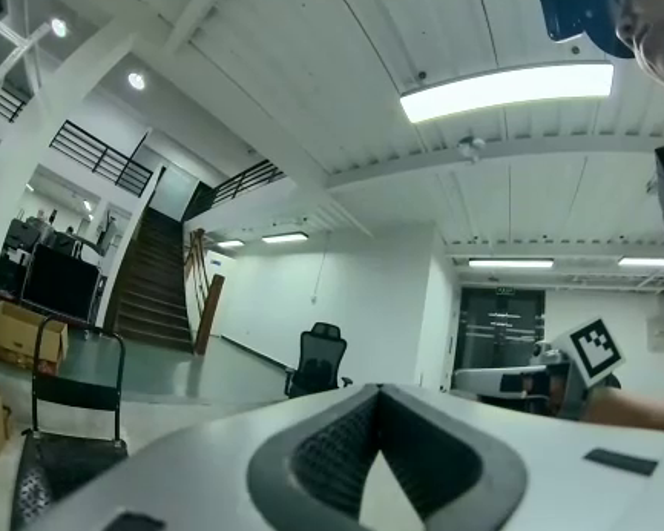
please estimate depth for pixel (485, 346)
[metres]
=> Its depth is about 4.126 m.
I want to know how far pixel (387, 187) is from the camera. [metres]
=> 2.666 m, roughly.
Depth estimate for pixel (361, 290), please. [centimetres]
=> Approximately 343.0 cm.
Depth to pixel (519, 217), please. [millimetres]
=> Approximately 2314 mm.
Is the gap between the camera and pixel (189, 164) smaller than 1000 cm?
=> yep
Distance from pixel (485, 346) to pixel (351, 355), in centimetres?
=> Best guess: 317.5 cm.
